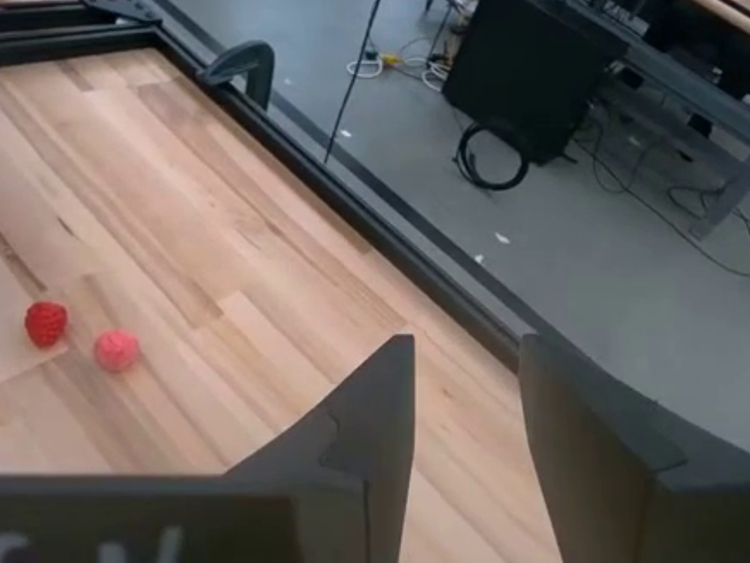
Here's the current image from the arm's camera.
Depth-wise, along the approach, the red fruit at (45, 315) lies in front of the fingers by 21.3 cm.
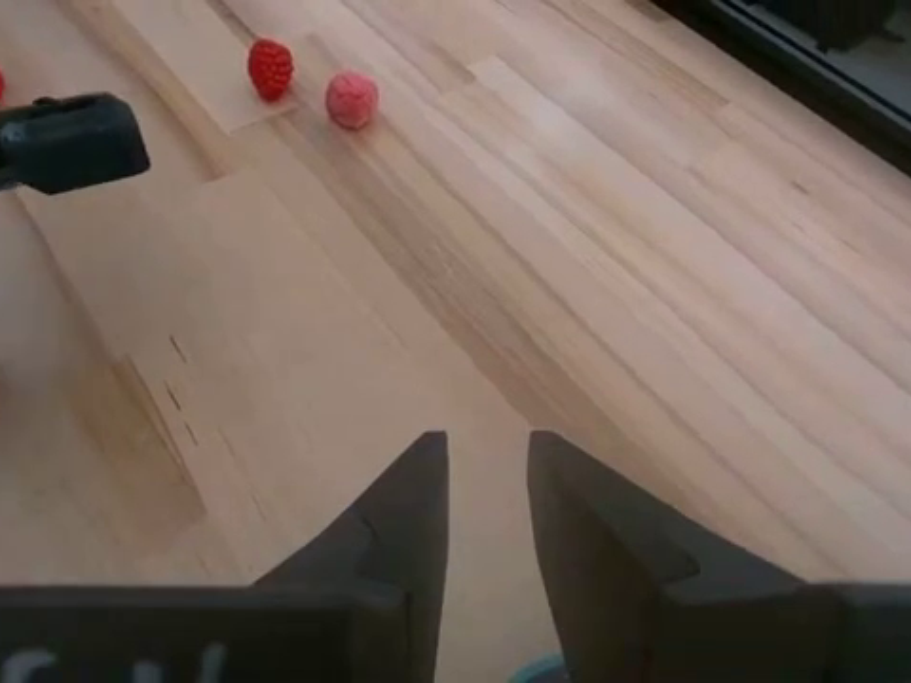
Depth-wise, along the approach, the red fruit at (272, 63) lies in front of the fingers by 23.6 cm.
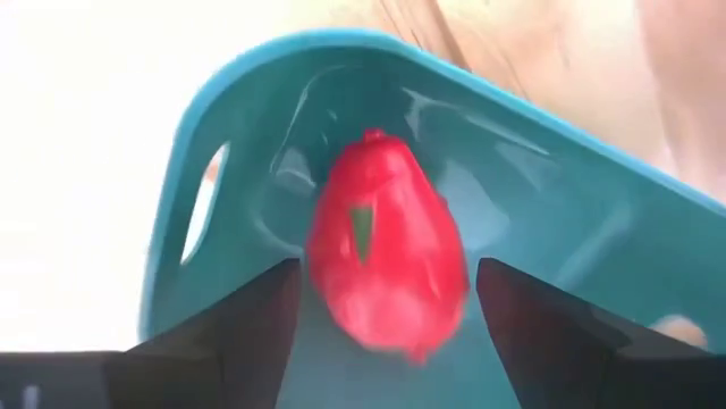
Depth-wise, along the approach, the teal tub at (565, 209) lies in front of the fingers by 3.3 cm.
